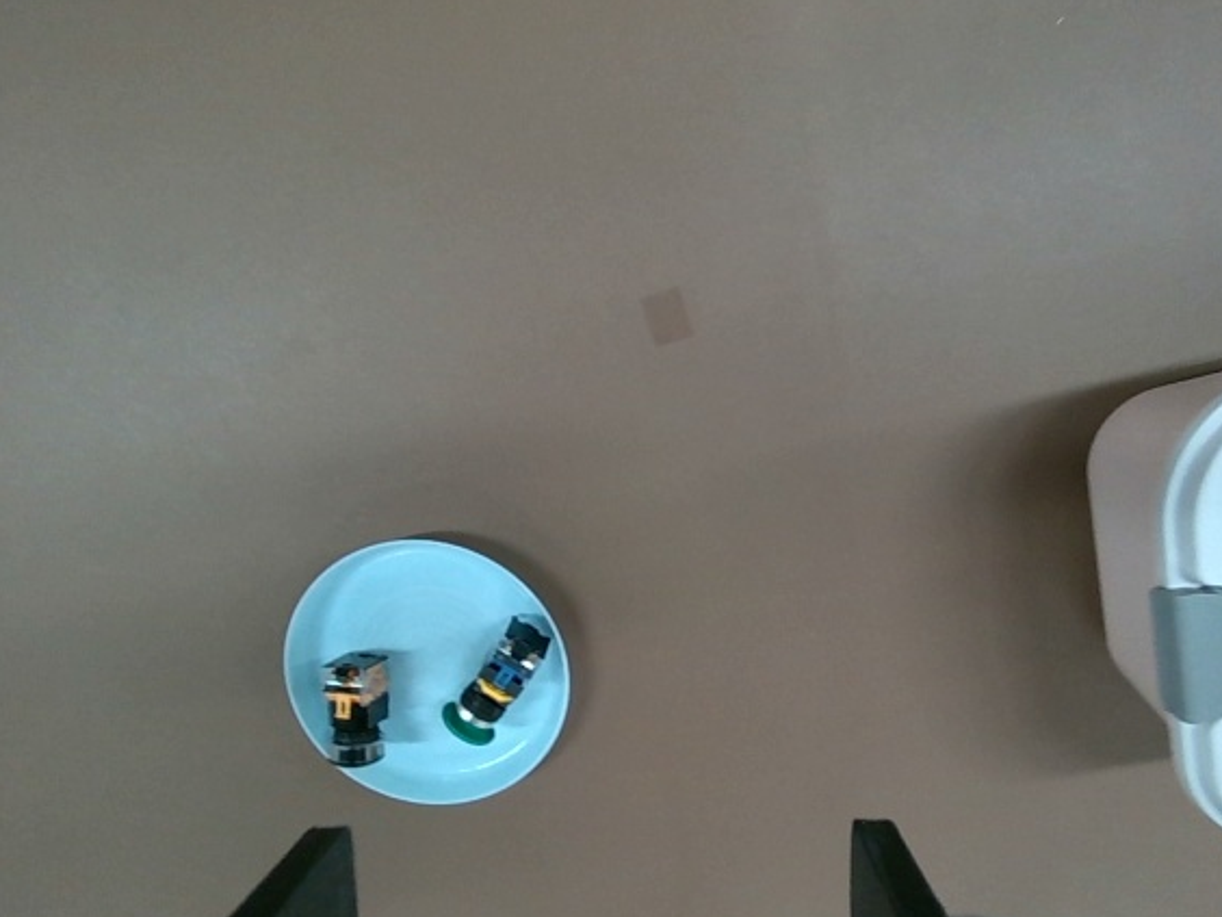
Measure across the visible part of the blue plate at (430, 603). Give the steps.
True size ~ 18.1 cm
Opposite edges: (426, 540), (426, 803)
Size in pixels = 803 - 540 = 263 px
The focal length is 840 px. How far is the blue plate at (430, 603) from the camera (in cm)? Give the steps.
Depth = focal length * true size / size in pixels = 840 * 18.1 / 263 = 57.8 cm
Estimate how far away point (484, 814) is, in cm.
58.4
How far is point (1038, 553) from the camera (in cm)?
52.4
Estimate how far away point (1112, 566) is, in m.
0.466
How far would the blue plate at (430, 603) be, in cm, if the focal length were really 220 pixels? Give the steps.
Depth = focal length * true size / size in pixels = 220 * 18.1 / 263 = 15.1 cm
